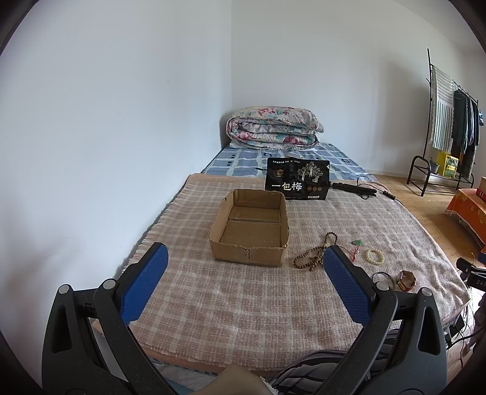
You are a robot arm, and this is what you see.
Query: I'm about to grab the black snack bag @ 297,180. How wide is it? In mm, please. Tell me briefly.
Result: 146 mm or so.
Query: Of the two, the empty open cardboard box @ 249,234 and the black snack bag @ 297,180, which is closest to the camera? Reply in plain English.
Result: The empty open cardboard box, by the look of it.
